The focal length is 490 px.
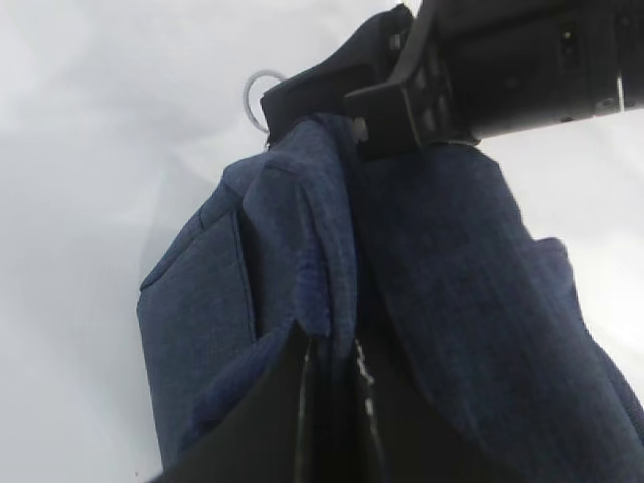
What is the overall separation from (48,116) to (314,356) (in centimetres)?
26.9

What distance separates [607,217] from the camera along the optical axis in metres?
0.38

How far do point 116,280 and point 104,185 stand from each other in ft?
0.18

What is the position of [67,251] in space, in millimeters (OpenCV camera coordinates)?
(-141, 14, 277)

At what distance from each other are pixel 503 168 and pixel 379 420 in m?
0.33

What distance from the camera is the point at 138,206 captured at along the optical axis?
29.2 centimetres

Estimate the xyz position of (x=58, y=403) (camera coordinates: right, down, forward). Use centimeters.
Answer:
(-13.6, 9.2, 25.8)

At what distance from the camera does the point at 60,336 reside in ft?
0.87

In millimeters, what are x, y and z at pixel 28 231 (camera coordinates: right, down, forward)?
(-161, 4, 274)

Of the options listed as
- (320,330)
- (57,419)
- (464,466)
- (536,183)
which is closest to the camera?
(464,466)

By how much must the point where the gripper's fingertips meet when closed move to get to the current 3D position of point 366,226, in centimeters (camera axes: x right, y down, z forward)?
(0.9, -3.5, 0.8)

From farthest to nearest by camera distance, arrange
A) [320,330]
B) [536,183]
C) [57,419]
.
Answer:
[536,183] → [57,419] → [320,330]

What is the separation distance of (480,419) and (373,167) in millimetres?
66

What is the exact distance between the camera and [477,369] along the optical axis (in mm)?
106

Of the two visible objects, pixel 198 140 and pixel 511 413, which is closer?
pixel 511 413

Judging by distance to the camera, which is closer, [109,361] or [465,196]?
[465,196]

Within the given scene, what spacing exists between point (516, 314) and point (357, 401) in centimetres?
4.2

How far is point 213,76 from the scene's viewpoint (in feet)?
1.07

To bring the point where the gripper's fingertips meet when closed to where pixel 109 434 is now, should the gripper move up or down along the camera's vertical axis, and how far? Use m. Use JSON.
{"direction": "down", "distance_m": 0.073}

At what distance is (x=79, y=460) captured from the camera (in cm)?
25.3

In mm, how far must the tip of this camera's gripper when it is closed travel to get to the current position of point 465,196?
54

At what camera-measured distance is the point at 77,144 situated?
0.961 ft

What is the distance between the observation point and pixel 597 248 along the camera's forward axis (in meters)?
0.37

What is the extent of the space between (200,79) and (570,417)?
29.0 cm

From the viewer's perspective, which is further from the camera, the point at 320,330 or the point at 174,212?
the point at 174,212

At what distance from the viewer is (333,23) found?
14.18 inches

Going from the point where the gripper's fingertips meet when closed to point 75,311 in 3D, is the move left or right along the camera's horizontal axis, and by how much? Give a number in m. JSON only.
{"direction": "left", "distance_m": 0.136}
